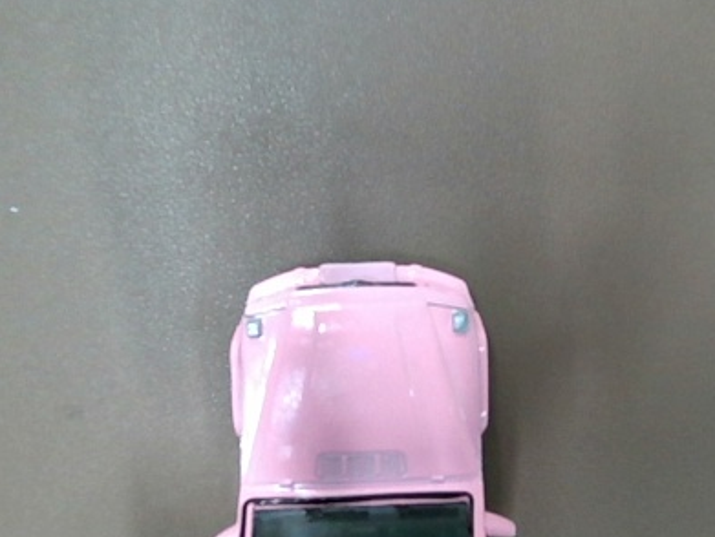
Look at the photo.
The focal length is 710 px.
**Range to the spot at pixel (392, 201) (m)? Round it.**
Roughly 0.16 m.

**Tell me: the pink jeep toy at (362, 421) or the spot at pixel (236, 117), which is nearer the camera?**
The pink jeep toy at (362, 421).

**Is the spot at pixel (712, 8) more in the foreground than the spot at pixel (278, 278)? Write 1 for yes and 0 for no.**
0

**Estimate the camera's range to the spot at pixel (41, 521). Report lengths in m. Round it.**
Roughly 0.17 m.

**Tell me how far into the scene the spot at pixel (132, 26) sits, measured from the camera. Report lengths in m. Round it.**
Roughly 0.16 m.

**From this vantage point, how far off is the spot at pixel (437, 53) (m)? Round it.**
Roughly 0.16 m.

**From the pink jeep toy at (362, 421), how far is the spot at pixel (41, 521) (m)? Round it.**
Roughly 0.09 m.

